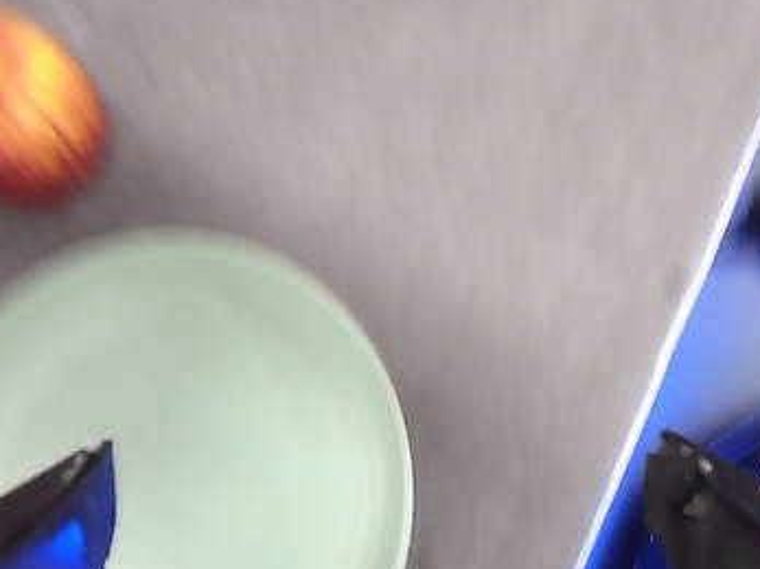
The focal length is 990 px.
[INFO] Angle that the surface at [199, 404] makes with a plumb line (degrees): 88
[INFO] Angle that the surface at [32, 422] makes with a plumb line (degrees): 62
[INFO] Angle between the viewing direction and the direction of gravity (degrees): 18
